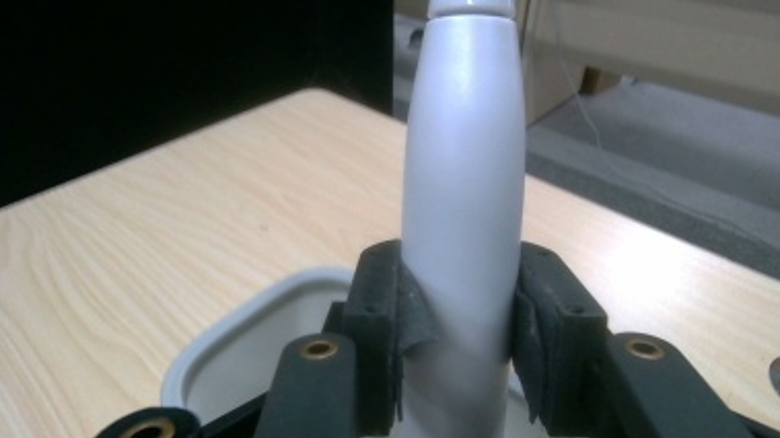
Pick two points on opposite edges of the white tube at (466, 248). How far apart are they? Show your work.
Actual size ≈ 2.3 cm
Endpoints: (403, 245), (518, 251)
Apparent size = √((518 - 403)² + (251 - 245)²) = 115 px
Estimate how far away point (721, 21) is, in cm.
120.9
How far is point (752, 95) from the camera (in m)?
1.251
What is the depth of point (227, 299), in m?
0.299
